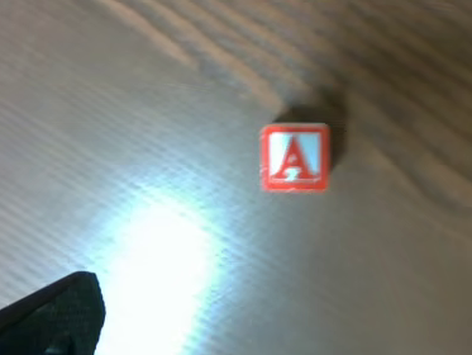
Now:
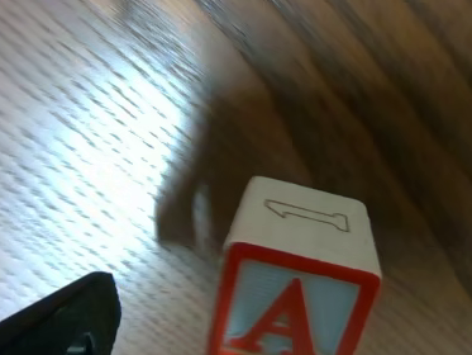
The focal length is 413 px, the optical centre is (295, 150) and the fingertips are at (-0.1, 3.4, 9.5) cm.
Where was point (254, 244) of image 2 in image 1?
[273, 126]
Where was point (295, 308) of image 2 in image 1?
[296, 152]
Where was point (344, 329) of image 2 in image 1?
[320, 156]
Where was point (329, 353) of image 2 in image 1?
[316, 170]
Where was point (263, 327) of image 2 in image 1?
[285, 165]
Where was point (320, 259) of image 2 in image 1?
[300, 124]
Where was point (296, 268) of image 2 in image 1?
[291, 131]
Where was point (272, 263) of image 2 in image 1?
[281, 131]
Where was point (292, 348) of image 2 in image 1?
[299, 172]
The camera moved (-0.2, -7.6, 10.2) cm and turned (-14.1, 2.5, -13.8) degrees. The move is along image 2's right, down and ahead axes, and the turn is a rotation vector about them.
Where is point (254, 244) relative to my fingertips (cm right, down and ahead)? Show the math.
Match in image 1: (273, 126)
Lens distortion: small
With the camera's turn undone = (273, 126) rotated by (14.1, -2.5, 13.8) degrees = (273, 14)
Shift in y = 14 - 244 = -230 px
Pixels from centre = 14 - 150 = -136 px
Depth = (focal length * move down - pixels from centre * move ahead) / shift = (413 * (-7.6) - (-136) * 10.2) / (-230) = (-3138.8 - (-1387.2)) / (-230) = -1751.6 / (-230) = 7.6 cm
Right of the camera = (x - centre x) * depth / focal length = (254 - 295) * 7.6 / 413 = -0.8 cm
Down from the camera = (y - centre y) * depth / focal length = (244 - 150) * 7.6 / 413 = 1.7 cm
Offset = (right, down, depth) - fingertips = (-0.8, 1.7, 7.6) - (-0.1, 3.4, 9.5) = (-0.7, -1.7, -1.9) cm
Between the fingers? no
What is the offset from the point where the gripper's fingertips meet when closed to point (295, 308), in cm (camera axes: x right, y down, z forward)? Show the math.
Match in image 1: (296, 152)
Lens distortion: small
With the camera's turn undone = (296, 152) rotated by (14.1, -2.5, 13.8) degrees = (290, 47)
Shift in y = 47 - 308 = -261 px
Pixels from centre = 47 - 150 = -103 px
Depth = (focal length * move down - pixels from centre * move ahead) / shift = (413 * (-7.6) - (-103) * 10.2) / (-261) = (-3138.8 - (-1050.6)) / (-261) = -2088.2 / (-261) = 8.0 cm
Right of the camera = (x - centre x) * depth / focal length = (295 - 295) * 8.0 / 413 = 0.0 cm
Down from the camera = (y - centre y) * depth / focal length = (308 - 150) * 8.0 / 413 = 3.1 cm
Offset = (right, down, depth) - fingertips = (0.0, 3.1, 8.0) - (-0.1, 3.4, 9.5) = (0.1, -0.3, -1.5) cm
Between the fingers? yes
